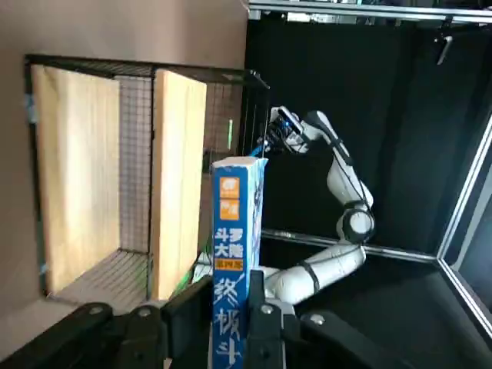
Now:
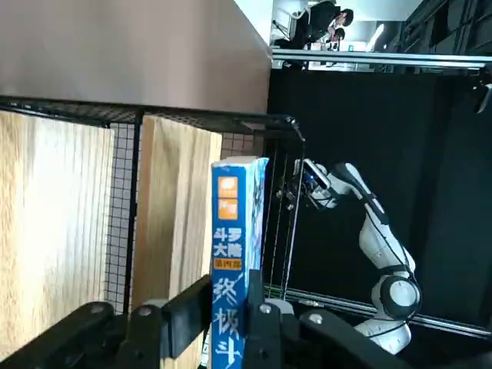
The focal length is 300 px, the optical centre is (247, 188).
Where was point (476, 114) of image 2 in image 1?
[437, 65]
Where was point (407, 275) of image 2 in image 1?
[365, 208]
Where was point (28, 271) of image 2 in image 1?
[70, 188]
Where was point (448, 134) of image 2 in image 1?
[412, 84]
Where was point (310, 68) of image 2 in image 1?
[289, 18]
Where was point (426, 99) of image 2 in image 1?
[394, 51]
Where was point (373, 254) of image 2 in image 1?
[338, 192]
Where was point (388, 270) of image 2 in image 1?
[350, 204]
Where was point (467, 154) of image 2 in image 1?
[427, 104]
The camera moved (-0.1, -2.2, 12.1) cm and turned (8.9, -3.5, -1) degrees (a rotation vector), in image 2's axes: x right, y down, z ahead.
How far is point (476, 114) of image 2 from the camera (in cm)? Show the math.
In image 1: (437, 65)
Lens distortion: small
With the camera's turn undone = (437, 65) rotated by (-8.9, 3.5, 1) degrees = (455, 116)
Parallax in x = 455 − 476 = -21 px
Pixels from centre = 455 − 247 = 208 px
Depth = (focal length × move right − pixels from centre × move ahead) ÷ parallax = (300 × (-0.1) − 208 × 12.1) ÷ (-21) = (-30 − 2516.8) ÷ (-21) = -2546.8 ÷ (-21) = 121.3 cm
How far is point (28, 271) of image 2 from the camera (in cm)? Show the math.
In image 1: (70, 188)
Lens distortion: small
With the camera's turn undone = (70, 188) rotated by (-8.9, 3.5, 1) degrees = (92, 231)
Parallax in x = 92 − 28 = 64 px
Pixels from centre = 92 − 247 = -155 px
Depth = (focal length × move right − pixels from centre × move ahead) ÷ parallax = (300 × (-0.1) − (-155) × 12.1) ÷ 64 = (-30 − (-1875.5)) ÷ 64 = 1845.5 ÷ 64 = 28.8 cm
